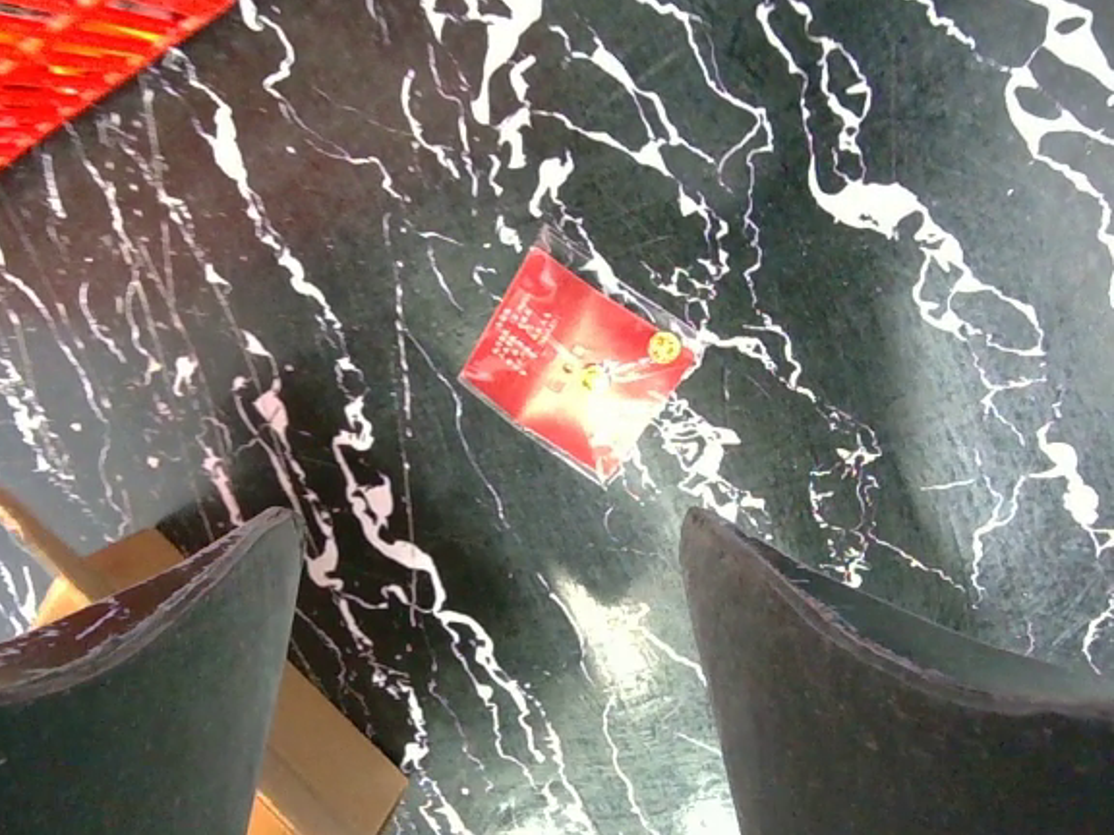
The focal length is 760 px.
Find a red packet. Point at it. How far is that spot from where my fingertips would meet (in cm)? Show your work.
Where the fingertips would meet: pixel (493, 532), depth ≈ 14.9 cm
Red packet: pixel (583, 372), depth ≈ 27.4 cm
Ahead = object depth - fingertip depth = 27.4 - 14.9 = 12.5 cm
Right of the fingertips ≈ 3.1 cm
Down from the fingertips ≈ -4.2 cm
Straight-line distance = √(ahead² + right² + down²) = √(12.5² + 3.1² + (-4.2)²) = 13.5 cm
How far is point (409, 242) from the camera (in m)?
0.288
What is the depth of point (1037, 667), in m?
0.074
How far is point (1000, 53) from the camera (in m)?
0.211
